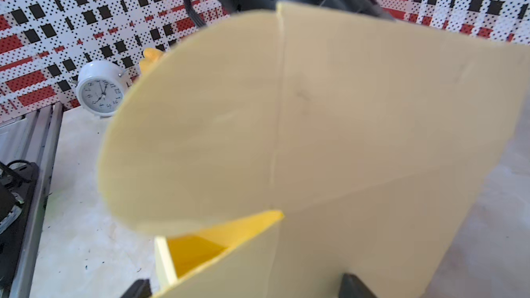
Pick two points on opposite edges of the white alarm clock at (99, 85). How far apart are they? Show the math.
Physical size ≈ 9.2 cm
Opposite edges: (86, 109), (113, 63)
Size in pixels = √((113 − 86)² + (109 − 63)²) = 53 px
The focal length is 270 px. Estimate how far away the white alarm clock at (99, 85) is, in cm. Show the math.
Depth = focal length × physical size / size in pixels = 270 × 9.2 / 53 = 46.9 cm
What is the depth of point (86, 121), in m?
0.503
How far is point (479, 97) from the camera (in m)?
0.098
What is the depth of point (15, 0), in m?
0.479
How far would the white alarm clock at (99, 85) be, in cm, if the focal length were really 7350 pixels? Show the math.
Depth = focal length × physical size / size in pixels = 7350 × 9.2 / 53 = 1275.8 cm
